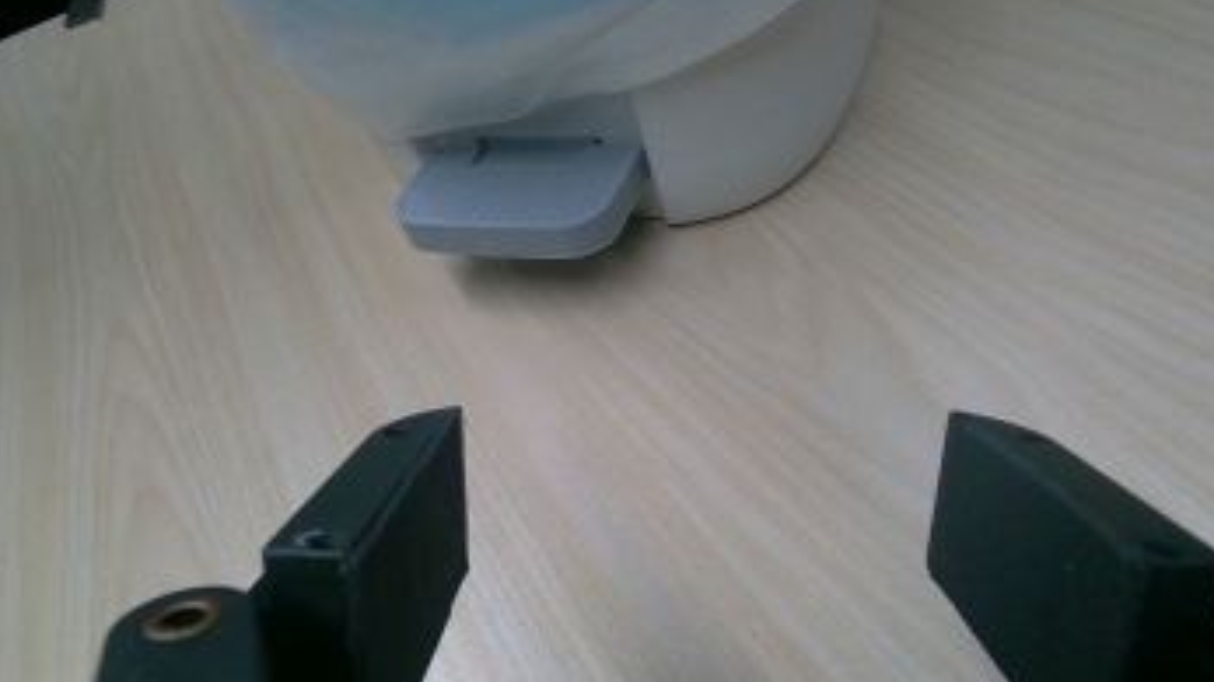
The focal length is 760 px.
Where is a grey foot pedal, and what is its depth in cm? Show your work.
Location: (530, 201)
Opposite edges: (400, 199), (634, 199)
Span in the image = 634 - 400 = 234 px
Physical span ≈ 6.7 cm
Depth = focal length × physical span / span in the image = 760 × 6.7 / 234 = 21.8 cm
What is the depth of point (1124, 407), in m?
0.162
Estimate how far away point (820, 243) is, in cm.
21.1
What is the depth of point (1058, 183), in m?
0.206
